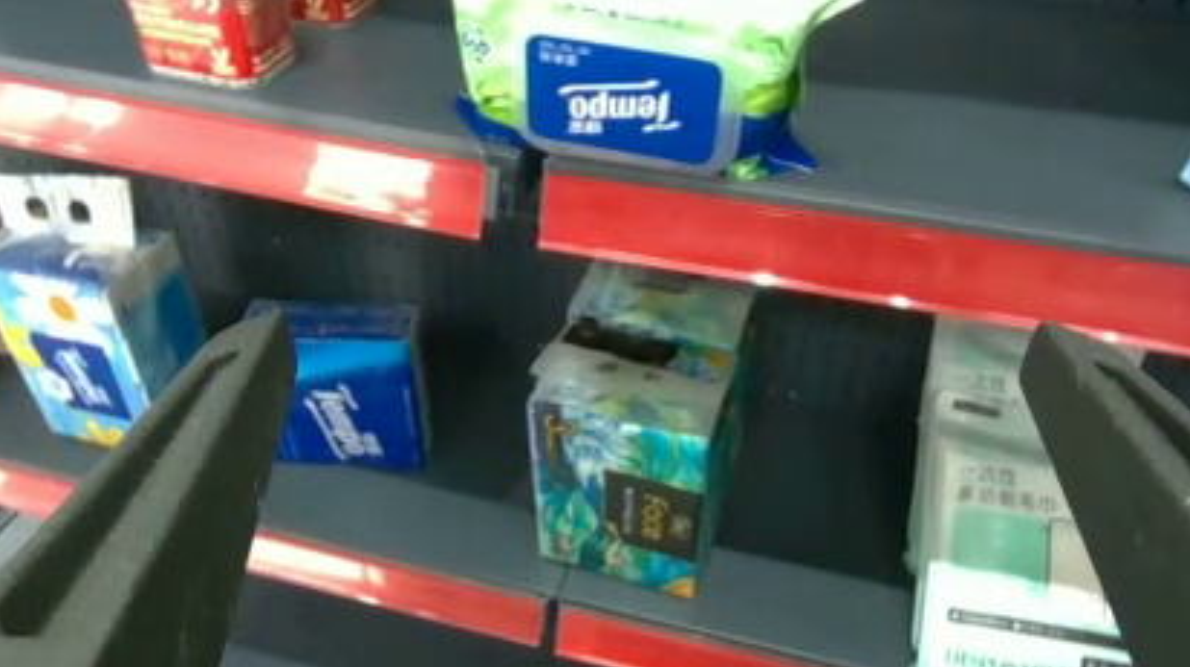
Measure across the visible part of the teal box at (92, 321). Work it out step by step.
Physical span ≈ 16.3 cm
Edge pixels: (15, 358), (187, 277)
Span in the image = √((187 − 15)² + (358 − 277)²) = 190 px
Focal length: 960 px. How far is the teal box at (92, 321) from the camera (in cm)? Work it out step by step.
Depth = focal length × physical span ÷ span in the image = 960 × 16.3 ÷ 190 = 82.4 cm
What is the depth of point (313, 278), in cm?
97.7
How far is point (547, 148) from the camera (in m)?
0.489
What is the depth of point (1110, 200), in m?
0.469
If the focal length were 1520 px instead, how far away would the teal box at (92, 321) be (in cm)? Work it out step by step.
Depth = focal length × physical span ÷ span in the image = 1520 × 16.3 ÷ 190 = 130.4 cm
